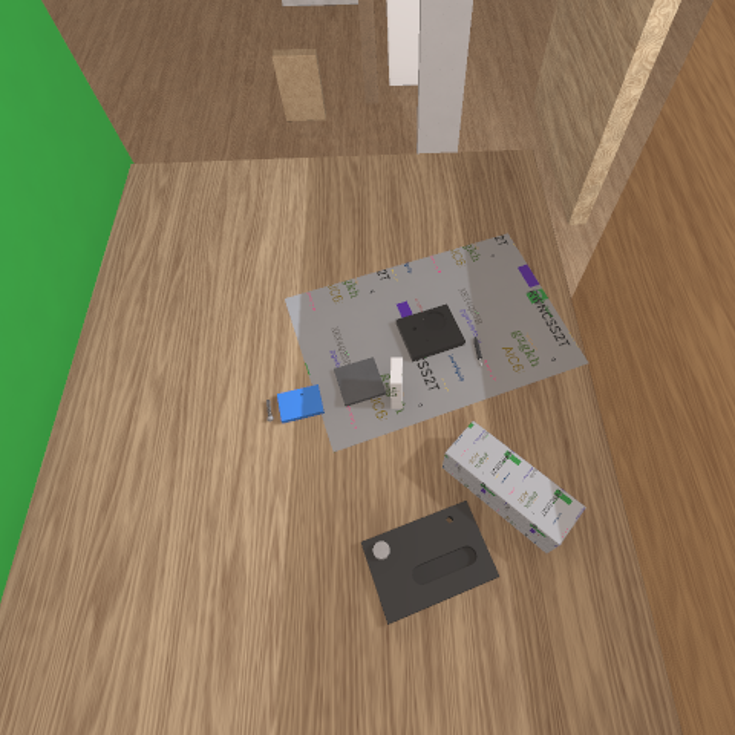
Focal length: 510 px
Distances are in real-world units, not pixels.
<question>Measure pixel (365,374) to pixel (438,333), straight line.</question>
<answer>0.143 m.</answer>
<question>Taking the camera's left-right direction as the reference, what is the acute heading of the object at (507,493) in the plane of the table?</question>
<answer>43 deg.</answer>
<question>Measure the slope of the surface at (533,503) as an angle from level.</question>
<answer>0 deg.</answer>
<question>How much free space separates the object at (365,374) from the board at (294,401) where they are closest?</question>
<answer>0.031 m.</answer>
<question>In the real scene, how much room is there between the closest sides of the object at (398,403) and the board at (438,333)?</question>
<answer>0.045 m.</answer>
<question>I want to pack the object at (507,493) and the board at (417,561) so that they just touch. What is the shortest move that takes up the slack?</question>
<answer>0.018 m.</answer>
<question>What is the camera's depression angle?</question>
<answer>61 deg.</answer>
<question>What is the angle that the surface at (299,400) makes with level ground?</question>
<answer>0 deg.</answer>
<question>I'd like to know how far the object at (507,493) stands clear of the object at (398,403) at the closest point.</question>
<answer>0.108 m.</answer>
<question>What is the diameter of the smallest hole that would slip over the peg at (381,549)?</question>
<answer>0.022 m.</answer>
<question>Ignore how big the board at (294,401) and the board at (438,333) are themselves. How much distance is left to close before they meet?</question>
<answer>0.159 m.</answer>
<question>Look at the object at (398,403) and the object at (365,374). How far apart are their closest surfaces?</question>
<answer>0.009 m.</answer>
